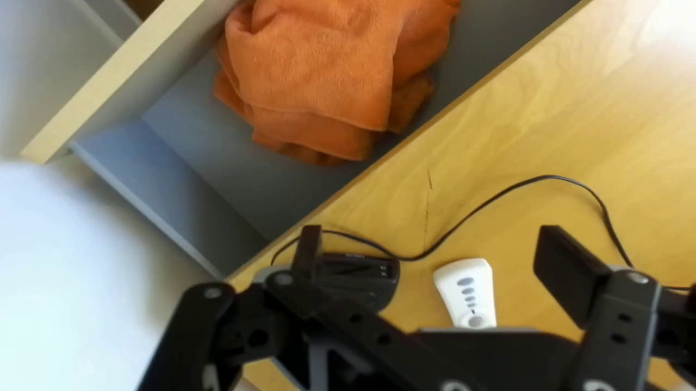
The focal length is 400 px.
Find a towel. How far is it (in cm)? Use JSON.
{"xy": [321, 70], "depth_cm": 50.2}
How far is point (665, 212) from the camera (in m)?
0.43
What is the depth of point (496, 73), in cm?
37.3
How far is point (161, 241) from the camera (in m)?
0.62
